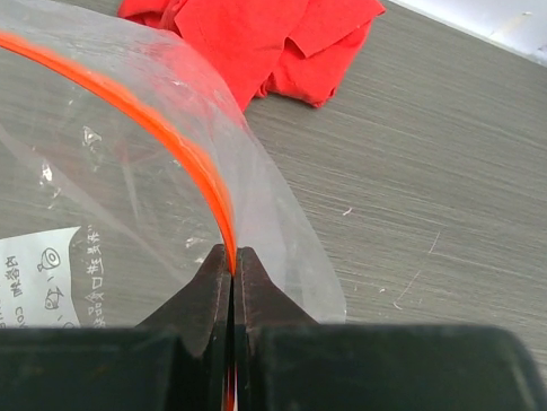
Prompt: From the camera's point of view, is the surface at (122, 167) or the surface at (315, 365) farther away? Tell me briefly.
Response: The surface at (122, 167) lies farther out.

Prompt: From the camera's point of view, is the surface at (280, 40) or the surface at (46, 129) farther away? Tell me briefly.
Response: The surface at (280, 40) lies farther out.

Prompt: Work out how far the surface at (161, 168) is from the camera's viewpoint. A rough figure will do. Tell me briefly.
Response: It's about 13 inches away.

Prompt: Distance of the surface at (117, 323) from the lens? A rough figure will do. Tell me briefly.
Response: 11 inches.

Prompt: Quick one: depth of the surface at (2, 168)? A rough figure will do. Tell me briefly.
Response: The surface at (2, 168) sits about 12 inches away.

